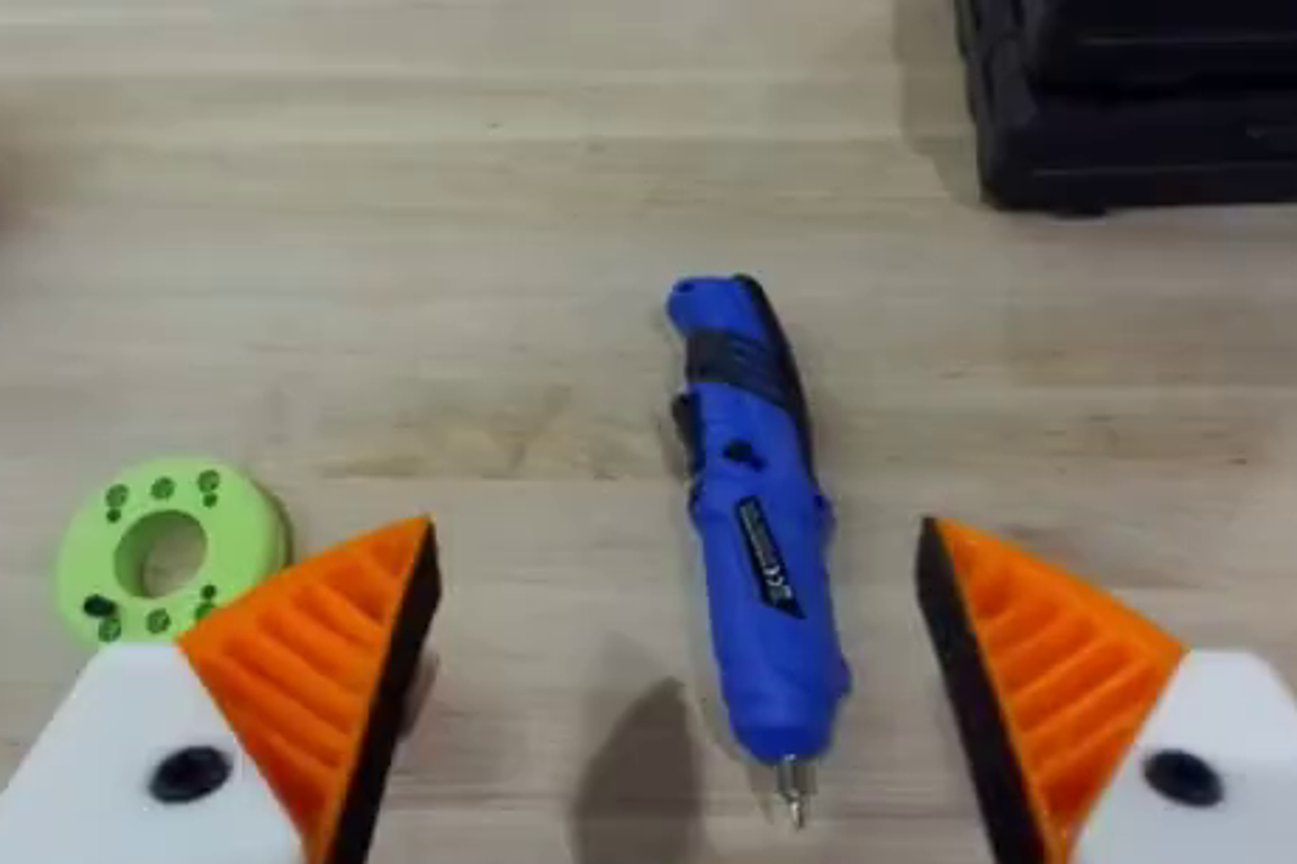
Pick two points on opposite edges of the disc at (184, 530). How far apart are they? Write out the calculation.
True size ≈ 8.9 cm
Endpoints: (59, 610), (256, 485)
Size in the image = √((256 - 59)² + (610 - 485)²) = 233 px
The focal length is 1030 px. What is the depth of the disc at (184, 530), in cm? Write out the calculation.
Distance from the camera = focal length × true size / size in the image = 1030 × 8.9 / 233 = 39.3 cm
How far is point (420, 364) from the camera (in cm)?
46.7
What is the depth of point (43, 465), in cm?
45.5
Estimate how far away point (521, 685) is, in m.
0.412
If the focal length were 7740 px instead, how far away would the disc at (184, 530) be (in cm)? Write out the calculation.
Distance from the camera = focal length × true size / size in the image = 7740 × 8.9 / 233 = 295.6 cm
